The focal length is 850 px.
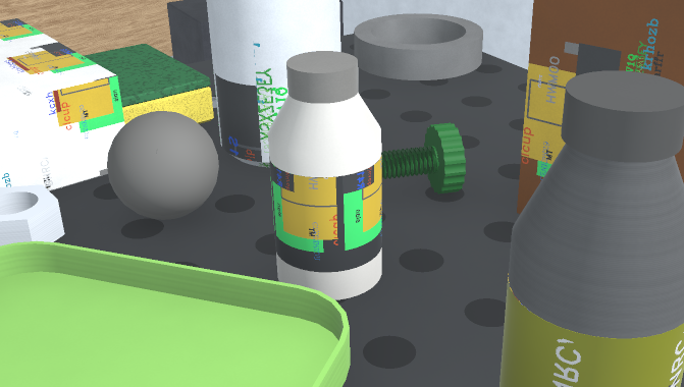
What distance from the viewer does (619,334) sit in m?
0.21

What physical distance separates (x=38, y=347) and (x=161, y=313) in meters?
0.05

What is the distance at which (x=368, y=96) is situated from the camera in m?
0.61

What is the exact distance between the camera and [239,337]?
35.3 centimetres

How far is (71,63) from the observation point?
507 mm

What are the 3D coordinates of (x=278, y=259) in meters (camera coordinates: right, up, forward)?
(-0.029, -0.030, 0.389)

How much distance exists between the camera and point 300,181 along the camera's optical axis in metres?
0.36

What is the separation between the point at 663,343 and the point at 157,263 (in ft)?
0.76

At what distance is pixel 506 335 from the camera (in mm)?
242

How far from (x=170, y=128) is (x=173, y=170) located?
0.071ft

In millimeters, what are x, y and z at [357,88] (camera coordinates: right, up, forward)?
(6, 44, 358)

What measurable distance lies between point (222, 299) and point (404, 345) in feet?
0.28

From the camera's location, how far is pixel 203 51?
2811mm

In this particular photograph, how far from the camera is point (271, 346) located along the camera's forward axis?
13.66 inches

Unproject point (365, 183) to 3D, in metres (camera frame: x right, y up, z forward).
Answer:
(0.010, 0.004, 0.362)

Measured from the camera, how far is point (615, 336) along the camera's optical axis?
212 millimetres
